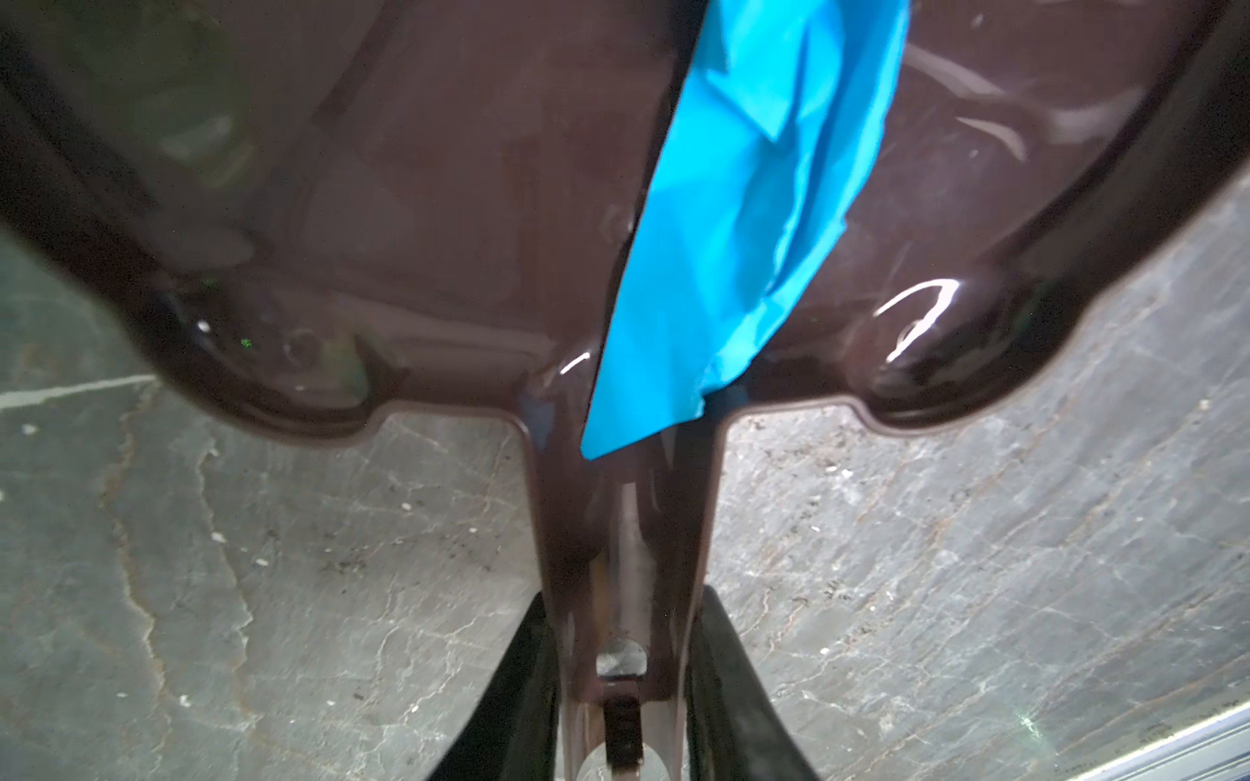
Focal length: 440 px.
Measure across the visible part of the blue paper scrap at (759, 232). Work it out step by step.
Actual size ≈ 2.7 cm
Opposite edges: (647, 196), (827, 255)
Size in pixels = sqrt((827 - 647)^2 + (255 - 196)^2) = 189 px
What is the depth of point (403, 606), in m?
0.107
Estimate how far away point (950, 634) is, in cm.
12.6
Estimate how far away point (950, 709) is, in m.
0.144
